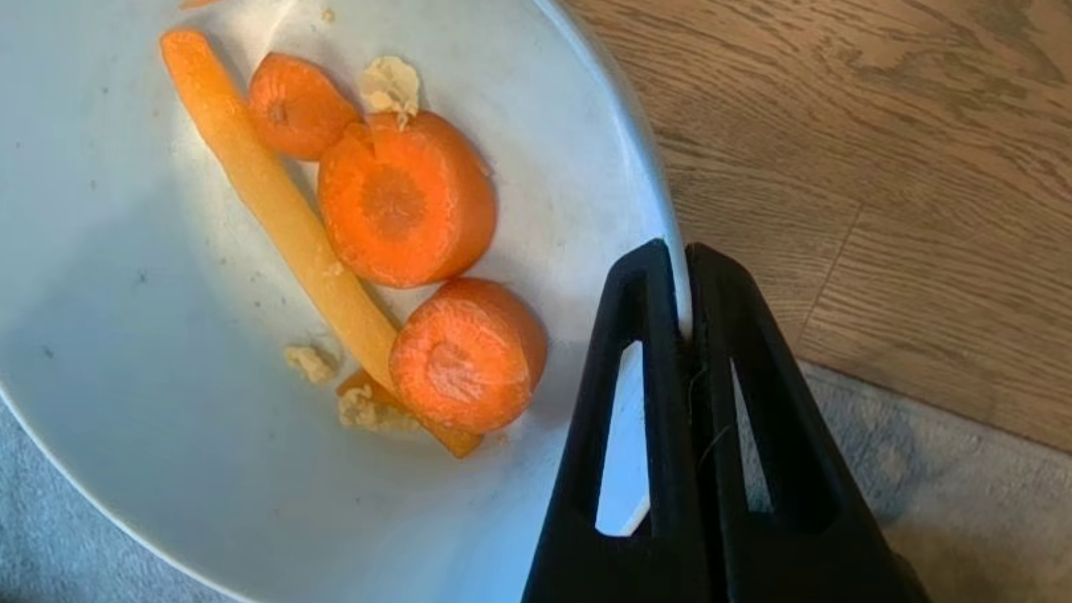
I'm curious how wide the scraps at (402, 204) is. Report lengths in centimeters. Format: JSON -> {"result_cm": 3.1}
Quick one: depth of the dish at (89, 350)? Report lengths in centimeters. Format: JSON -> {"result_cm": 14.8}
Give the depth of the scraps at (402, 204) relative to the camera. Report lengths in centimeters. Format: JSON -> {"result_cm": 14.6}
